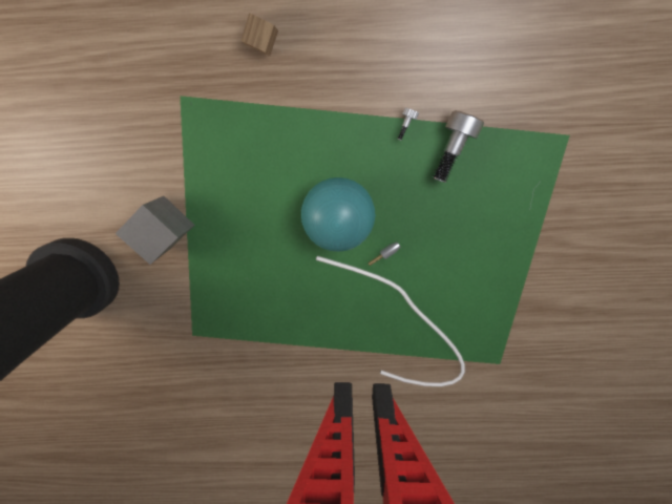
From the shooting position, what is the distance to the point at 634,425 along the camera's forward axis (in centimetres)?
46.5

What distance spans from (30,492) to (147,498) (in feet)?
0.56

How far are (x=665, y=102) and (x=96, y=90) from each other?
1.727ft

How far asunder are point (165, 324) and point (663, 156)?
550 millimetres

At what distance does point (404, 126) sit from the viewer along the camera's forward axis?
33.7 centimetres

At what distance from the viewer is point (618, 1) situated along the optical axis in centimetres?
30.7

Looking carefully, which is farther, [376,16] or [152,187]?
[152,187]

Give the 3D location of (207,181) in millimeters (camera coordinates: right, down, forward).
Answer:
(-130, -72, 367)

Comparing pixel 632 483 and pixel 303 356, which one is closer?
pixel 303 356

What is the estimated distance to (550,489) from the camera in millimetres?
508

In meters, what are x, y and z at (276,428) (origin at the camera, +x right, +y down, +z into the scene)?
(-0.078, 0.233, 0.480)

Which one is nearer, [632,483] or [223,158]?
[223,158]

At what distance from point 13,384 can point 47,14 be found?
435mm

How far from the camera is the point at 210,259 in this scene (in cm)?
39.7

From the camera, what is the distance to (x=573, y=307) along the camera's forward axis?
0.41 metres

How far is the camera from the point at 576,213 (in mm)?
371

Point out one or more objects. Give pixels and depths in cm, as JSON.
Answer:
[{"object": "bolt", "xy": [457, 140], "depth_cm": 32.7}, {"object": "cube", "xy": [154, 229], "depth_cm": 34.2}, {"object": "block", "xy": [259, 34], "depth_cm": 30.2}, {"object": "ball", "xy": [338, 214], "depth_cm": 30.7}, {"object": "plug", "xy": [386, 252], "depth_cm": 37.8}]

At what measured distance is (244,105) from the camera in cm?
34.2
